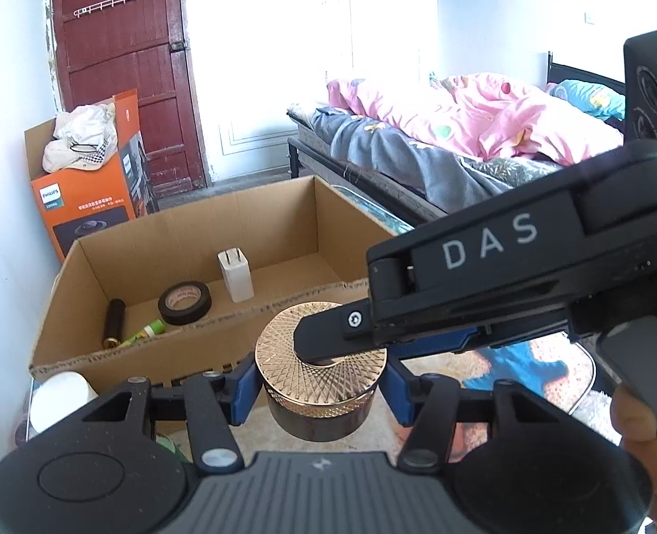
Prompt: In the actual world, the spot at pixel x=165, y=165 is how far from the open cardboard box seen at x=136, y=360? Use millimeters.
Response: About 1974 millimeters

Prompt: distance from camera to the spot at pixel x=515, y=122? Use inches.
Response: About 24.4 inches

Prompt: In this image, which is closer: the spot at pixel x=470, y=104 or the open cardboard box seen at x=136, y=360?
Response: The open cardboard box seen at x=136, y=360

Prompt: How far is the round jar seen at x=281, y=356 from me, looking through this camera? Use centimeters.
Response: About 13.1 centimeters

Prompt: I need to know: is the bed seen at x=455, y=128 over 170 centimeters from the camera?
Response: Nope

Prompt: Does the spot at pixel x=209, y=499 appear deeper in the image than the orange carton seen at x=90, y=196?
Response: Nope

